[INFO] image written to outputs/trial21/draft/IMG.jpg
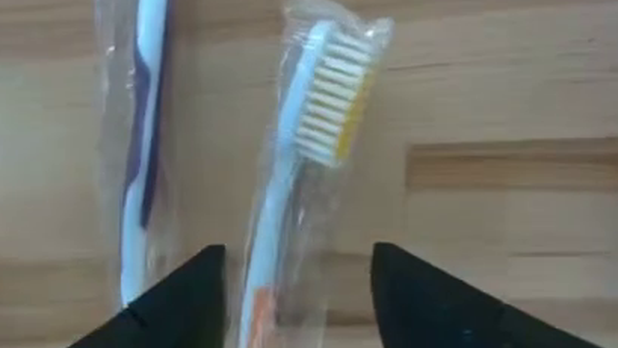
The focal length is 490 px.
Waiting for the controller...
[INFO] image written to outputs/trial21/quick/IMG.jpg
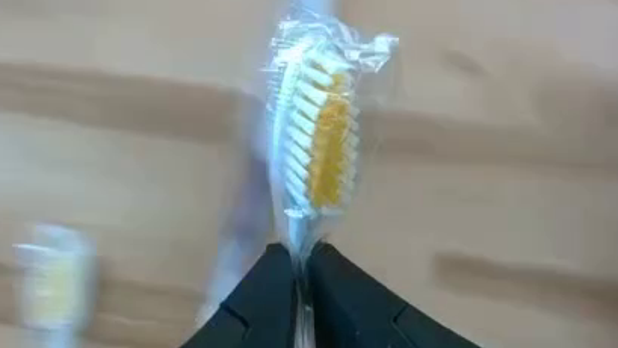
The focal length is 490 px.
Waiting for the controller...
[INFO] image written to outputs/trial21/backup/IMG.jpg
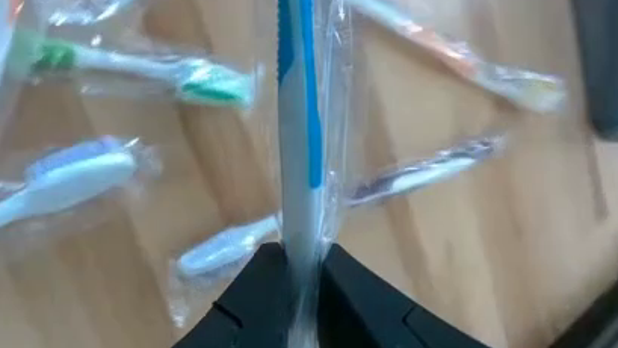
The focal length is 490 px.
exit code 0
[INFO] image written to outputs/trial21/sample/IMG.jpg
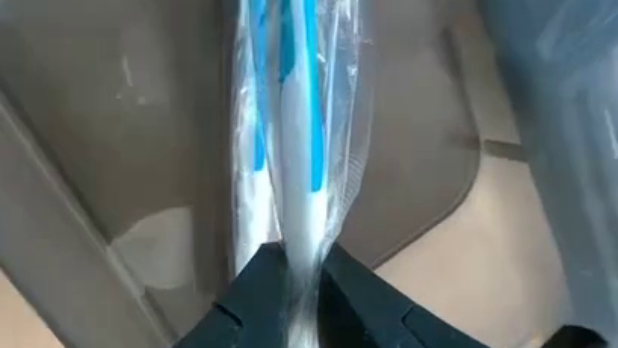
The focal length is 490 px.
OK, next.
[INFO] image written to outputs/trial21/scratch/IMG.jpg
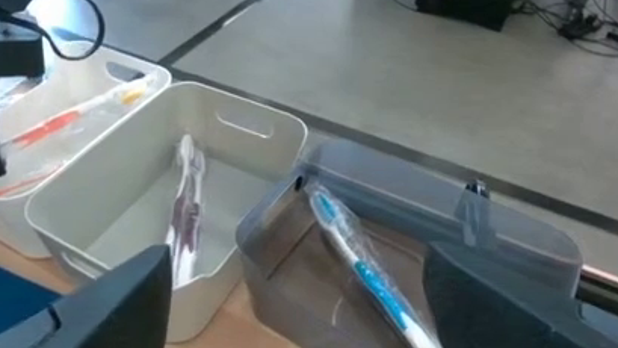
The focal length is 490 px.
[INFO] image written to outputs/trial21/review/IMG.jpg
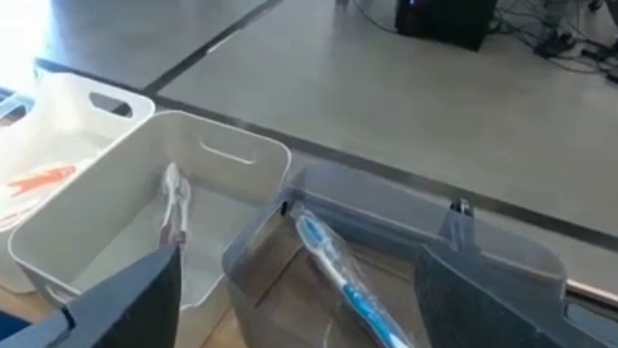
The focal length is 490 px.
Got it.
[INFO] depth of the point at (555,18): 2732 mm
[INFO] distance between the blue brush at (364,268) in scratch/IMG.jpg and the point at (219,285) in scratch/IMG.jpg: 107 mm
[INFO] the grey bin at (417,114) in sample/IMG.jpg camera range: 157 mm
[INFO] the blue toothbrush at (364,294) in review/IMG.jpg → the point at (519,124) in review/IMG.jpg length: 2010 mm
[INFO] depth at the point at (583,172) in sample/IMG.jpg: 164 mm
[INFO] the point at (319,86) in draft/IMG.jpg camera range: 110 mm
